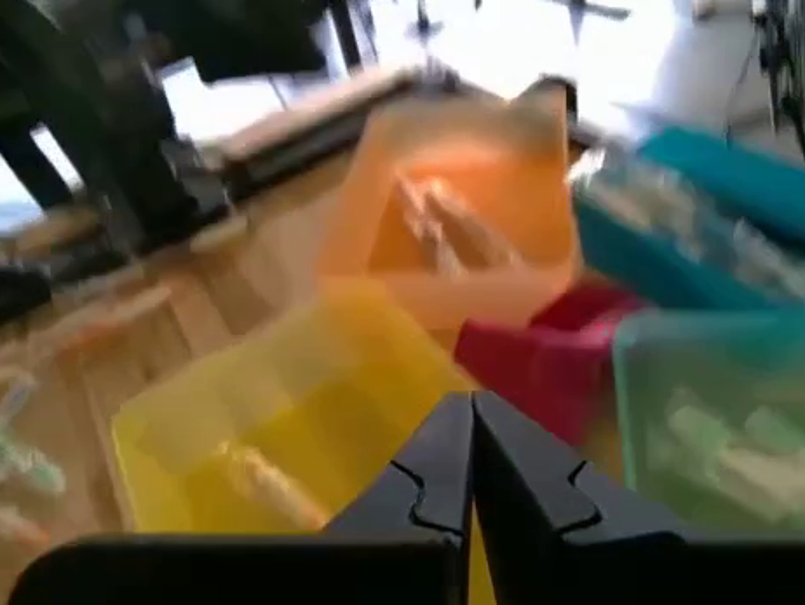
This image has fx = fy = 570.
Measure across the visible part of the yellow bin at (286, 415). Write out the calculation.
Actual size ~ 18.6 cm
Edges: (132, 516), (433, 344)
Size in pixels = sqrt((433 - 132)**2 + (516 - 344)**2) = 347 px
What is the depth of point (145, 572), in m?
0.034
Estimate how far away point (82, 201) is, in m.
0.655
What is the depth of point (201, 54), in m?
0.323
